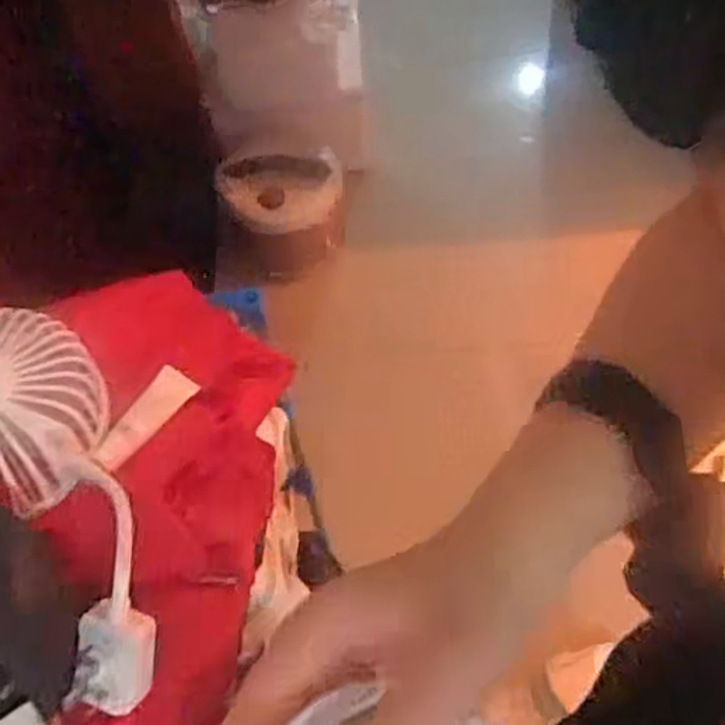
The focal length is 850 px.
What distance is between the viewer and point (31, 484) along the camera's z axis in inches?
21.10

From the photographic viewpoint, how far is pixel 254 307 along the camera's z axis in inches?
26.11

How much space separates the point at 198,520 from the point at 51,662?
10.5 cm

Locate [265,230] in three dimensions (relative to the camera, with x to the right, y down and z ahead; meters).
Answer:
(-0.198, -0.270, 1.703)

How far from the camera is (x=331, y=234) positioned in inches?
68.83

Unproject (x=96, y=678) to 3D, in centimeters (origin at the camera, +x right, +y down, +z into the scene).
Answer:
(-14.3, 16.4, 49.3)

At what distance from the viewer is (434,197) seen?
213.5cm

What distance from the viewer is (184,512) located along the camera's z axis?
519 millimetres

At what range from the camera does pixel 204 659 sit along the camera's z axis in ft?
1.713

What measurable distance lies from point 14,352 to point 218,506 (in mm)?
165

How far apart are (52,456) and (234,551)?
0.129 m

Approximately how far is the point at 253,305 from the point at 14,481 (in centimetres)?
21.6

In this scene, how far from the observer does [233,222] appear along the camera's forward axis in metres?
1.682

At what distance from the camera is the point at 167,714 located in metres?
0.516

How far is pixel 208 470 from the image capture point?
21.10 inches

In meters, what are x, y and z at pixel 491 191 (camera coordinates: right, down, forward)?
(0.329, -0.439, 2.134)

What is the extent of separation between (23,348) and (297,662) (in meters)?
0.327
